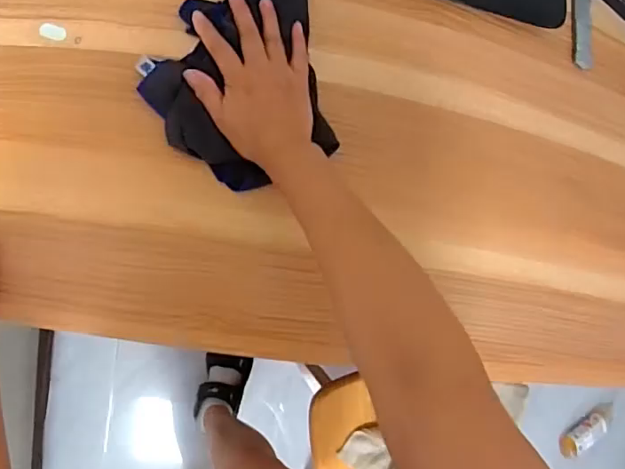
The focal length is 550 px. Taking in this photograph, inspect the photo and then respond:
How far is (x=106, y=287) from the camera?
48.4 cm

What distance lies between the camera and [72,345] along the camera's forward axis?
1.17 meters

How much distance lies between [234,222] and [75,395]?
90.8 centimetres

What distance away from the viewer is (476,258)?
0.58 meters

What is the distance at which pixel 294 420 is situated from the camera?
131.3cm

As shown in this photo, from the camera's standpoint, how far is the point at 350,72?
1.782ft

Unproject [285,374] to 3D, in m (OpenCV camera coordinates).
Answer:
(-0.057, 0.330, 1.274)

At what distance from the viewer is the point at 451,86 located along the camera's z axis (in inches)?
22.66

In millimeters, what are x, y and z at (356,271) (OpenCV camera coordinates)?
(33, 27, 400)

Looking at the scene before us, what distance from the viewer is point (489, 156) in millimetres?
584

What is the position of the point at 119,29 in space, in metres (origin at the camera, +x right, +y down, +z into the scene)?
(-0.179, -0.205, 0.488)

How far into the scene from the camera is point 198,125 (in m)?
0.50

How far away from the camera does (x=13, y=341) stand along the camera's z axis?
745 millimetres
